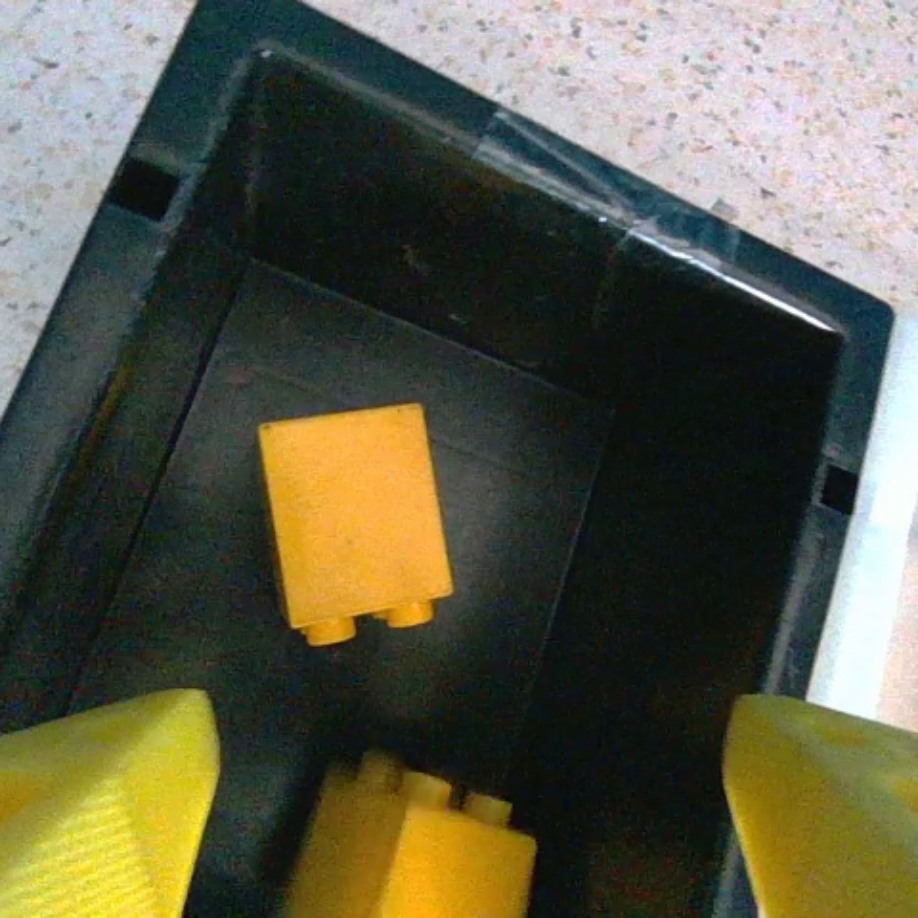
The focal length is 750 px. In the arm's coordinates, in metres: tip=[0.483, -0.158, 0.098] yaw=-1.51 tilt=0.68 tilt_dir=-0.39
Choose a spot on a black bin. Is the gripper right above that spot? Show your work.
Black bin: at (153, 306)
Spot straight below the gripper: (354, 652)
Error right in the image ≈ -0.040 m
Error up in the image ≈ 0.055 m
Image right, in the arm's axes = (cos(yaw), sin(yaw)) = (cos(-1.51), sin(-1.51)) = (0.061, -0.998)
Image up, in the arm's axes = (-sin(yaw), cos(yaw)) = (0.998, 0.061)
Move = error right * image right + error up * image up = -0.040 * (0.061, -0.998) + 0.055 * (0.998, 0.061) = (0.052, 0.043) m
Goal = tip + move = (0.483, -0.158) + (0.052, 0.043) = (0.535, -0.115) m
Distance to move = sqrt(0.052^2 + 0.043^2) = 0.067 m
Lined up (within 0.02 m)? 0.067 >= 0.02, so no
